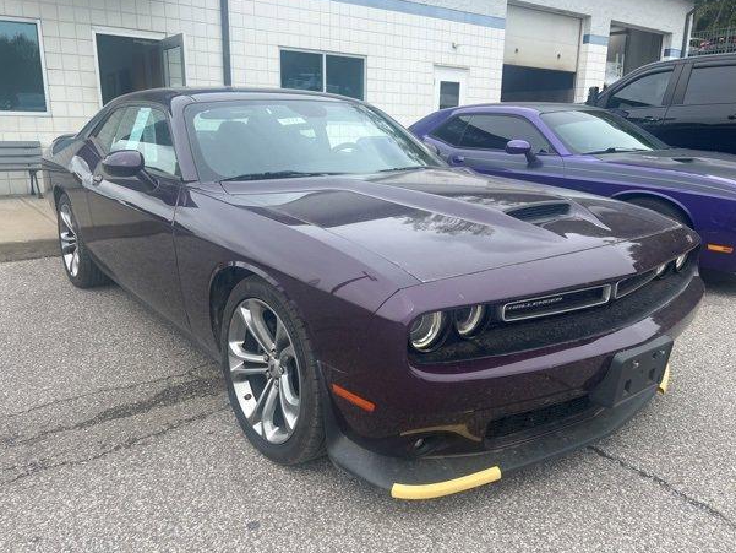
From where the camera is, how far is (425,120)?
22.4 feet

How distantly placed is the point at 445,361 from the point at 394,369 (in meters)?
0.17

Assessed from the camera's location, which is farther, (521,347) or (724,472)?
(724,472)

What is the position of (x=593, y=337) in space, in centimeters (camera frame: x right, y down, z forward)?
(75, 21, 205)

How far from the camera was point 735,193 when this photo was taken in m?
4.32

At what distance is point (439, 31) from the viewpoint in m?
12.6

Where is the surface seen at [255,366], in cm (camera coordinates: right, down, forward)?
(-46, 37, 250)

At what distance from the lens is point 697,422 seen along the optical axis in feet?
8.91

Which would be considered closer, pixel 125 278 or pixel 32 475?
pixel 32 475

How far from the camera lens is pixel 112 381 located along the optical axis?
314 centimetres

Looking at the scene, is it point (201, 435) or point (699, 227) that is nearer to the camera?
point (201, 435)

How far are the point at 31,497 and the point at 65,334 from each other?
176 centimetres

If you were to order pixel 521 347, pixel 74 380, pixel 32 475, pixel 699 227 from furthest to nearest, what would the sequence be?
pixel 699 227, pixel 74 380, pixel 32 475, pixel 521 347

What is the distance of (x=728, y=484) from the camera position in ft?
7.43

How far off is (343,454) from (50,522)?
3.36ft

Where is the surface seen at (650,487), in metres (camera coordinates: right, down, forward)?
(1.04, 0.77, 2.25)

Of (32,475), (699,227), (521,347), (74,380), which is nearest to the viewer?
(521,347)

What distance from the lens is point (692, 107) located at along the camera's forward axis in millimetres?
6712

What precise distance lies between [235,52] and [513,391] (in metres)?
9.38

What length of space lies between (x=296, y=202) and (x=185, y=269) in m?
0.62

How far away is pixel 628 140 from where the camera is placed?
5.68 metres

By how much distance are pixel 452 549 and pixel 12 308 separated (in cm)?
363

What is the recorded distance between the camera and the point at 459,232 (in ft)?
7.27
